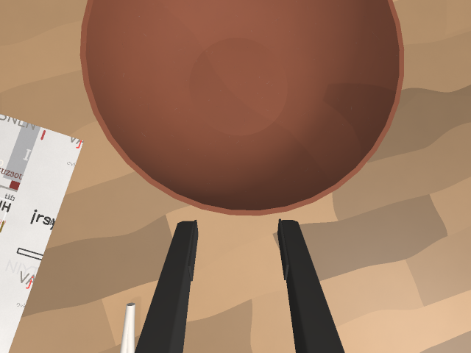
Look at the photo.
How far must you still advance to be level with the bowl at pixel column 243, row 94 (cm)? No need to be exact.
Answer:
14 cm.
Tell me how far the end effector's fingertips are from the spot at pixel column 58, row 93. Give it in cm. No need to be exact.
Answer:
18 cm.
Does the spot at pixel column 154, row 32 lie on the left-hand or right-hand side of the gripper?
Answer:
Left.
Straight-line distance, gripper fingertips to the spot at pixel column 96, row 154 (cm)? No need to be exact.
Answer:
15 cm.
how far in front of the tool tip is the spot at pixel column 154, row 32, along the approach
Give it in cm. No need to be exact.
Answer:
14 cm.
